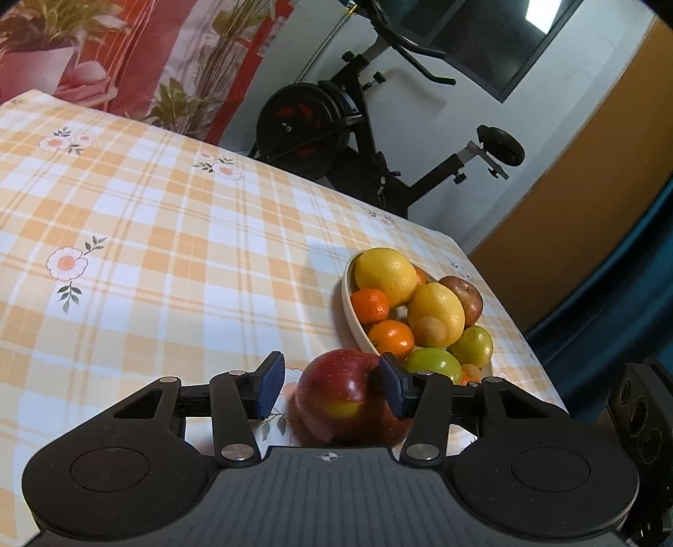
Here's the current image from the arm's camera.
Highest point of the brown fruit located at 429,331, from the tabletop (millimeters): 50
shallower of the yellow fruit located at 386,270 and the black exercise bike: yellow fruit
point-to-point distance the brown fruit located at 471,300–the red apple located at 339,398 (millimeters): 226
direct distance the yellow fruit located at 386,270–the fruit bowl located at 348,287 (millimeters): 36
